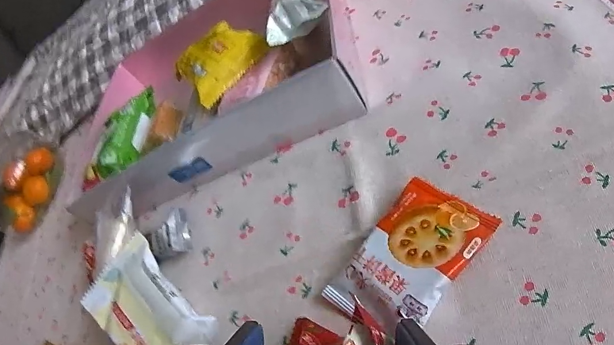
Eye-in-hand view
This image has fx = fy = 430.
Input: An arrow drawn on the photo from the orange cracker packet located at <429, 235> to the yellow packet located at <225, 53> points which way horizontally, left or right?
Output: Left
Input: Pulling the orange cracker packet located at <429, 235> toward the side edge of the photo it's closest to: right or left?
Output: Right
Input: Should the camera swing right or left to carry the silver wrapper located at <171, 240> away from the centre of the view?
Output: Right
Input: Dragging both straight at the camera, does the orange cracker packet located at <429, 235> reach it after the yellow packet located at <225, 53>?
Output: No
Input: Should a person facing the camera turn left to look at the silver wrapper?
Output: No
